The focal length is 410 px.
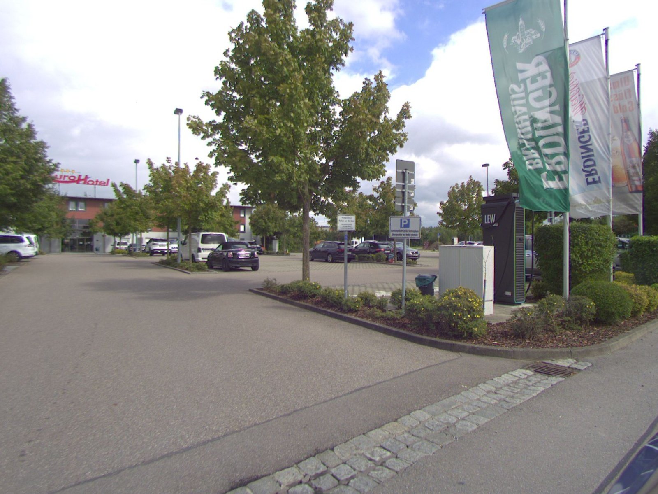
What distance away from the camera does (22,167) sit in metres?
17.2

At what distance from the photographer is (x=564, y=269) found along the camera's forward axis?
9568 mm

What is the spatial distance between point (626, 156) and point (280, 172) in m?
10.5

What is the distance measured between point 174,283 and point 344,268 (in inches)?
385

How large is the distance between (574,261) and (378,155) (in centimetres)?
497

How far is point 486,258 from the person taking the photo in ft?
25.3

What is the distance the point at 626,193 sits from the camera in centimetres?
1212

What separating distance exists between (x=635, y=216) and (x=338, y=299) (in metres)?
12.9

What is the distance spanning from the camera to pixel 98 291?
11351 mm

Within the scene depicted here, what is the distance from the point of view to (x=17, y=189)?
17.5 meters

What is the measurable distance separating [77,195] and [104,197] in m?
3.67

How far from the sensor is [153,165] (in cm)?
2389

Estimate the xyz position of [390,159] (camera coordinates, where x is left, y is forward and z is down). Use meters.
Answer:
(-1.52, 10.15, -2.10)

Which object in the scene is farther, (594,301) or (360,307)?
(360,307)

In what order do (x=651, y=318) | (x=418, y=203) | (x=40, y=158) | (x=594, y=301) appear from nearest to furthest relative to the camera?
(x=594, y=301), (x=651, y=318), (x=40, y=158), (x=418, y=203)

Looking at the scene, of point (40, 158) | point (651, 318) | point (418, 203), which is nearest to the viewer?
point (651, 318)

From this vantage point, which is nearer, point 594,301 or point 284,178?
point 594,301

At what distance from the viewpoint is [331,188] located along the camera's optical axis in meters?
11.2

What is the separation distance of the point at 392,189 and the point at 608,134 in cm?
1755

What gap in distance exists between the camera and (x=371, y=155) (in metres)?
9.89

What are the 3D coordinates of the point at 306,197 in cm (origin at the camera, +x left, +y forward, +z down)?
(56, 1002, -117)

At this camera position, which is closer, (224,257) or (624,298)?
(624,298)

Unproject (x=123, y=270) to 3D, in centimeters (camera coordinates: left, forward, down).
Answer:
(939, 1868, 103)
